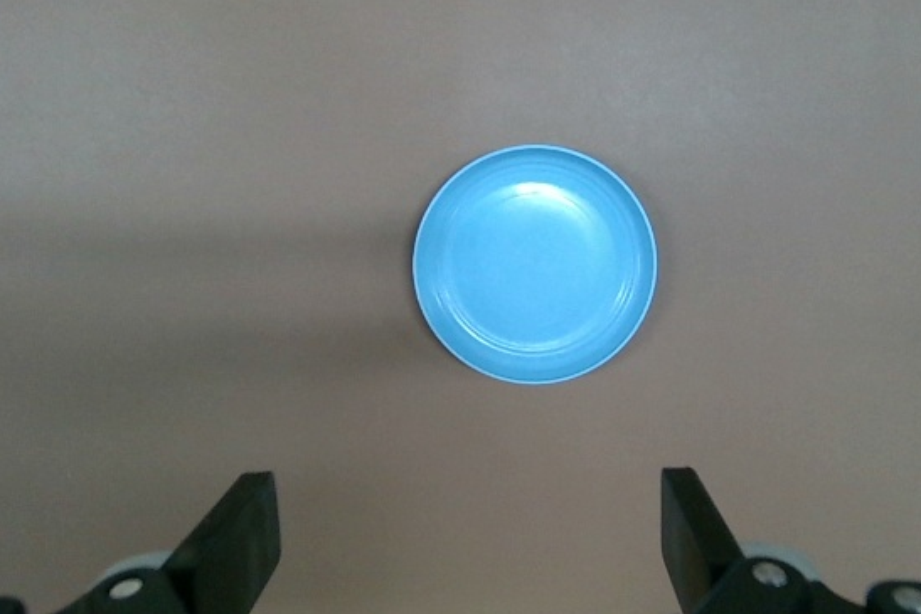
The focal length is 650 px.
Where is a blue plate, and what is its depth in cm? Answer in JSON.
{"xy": [534, 254], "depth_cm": 54.3}
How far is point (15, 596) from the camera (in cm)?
59.0
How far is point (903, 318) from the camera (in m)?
0.56
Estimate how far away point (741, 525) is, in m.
0.58
